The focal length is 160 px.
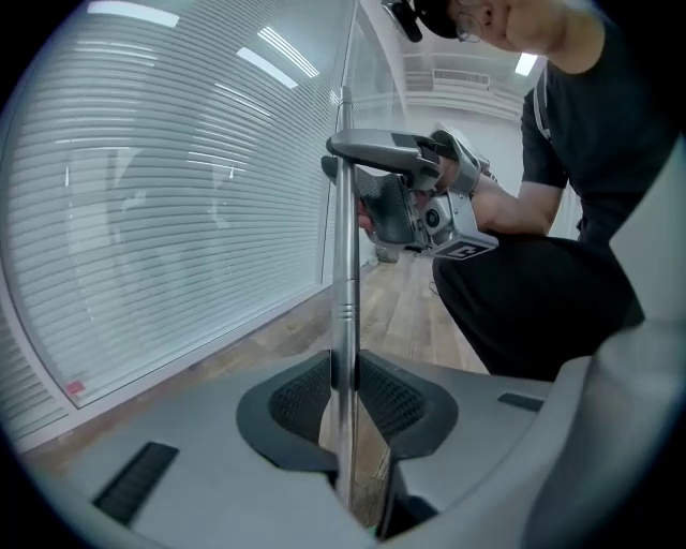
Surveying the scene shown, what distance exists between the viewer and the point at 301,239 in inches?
28.28

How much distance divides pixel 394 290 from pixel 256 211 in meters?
0.914

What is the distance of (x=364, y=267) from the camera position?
1481mm

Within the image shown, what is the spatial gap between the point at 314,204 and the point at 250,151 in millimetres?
388

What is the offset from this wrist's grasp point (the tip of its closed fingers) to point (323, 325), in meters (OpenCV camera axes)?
(-0.087, 0.156, 0.513)

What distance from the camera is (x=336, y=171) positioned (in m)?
0.148

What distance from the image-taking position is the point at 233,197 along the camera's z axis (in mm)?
386

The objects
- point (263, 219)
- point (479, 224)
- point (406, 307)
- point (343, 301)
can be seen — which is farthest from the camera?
point (406, 307)

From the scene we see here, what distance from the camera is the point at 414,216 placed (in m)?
0.168

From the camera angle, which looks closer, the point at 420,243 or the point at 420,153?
the point at 420,153

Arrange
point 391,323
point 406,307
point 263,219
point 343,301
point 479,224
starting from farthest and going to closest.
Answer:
point 406,307, point 391,323, point 263,219, point 479,224, point 343,301

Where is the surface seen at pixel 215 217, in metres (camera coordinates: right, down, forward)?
(-0.341, -0.150, 0.357)

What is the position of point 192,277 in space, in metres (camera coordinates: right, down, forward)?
(-0.393, 0.011, 0.333)

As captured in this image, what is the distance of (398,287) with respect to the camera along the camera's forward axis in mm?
1095

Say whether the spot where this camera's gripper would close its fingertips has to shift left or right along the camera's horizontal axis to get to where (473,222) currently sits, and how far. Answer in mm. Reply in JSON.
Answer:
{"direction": "right", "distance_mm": 116}

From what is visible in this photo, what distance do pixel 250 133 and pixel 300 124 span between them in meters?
0.252

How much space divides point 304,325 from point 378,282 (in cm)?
69.6

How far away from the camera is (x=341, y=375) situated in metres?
0.102

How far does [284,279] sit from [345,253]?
612mm

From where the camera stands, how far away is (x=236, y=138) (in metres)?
0.325

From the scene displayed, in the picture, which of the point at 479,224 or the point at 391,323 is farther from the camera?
the point at 391,323

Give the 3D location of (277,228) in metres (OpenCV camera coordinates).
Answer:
(-0.247, -0.166, 0.571)

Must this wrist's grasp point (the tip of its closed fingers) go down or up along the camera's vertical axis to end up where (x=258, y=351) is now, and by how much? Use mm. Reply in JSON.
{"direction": "down", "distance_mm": 191}

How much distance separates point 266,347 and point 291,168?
2.123 feet

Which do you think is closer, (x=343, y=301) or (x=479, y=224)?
(x=343, y=301)

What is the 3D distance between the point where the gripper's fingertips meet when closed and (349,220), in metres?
0.093

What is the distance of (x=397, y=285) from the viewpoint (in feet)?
3.710
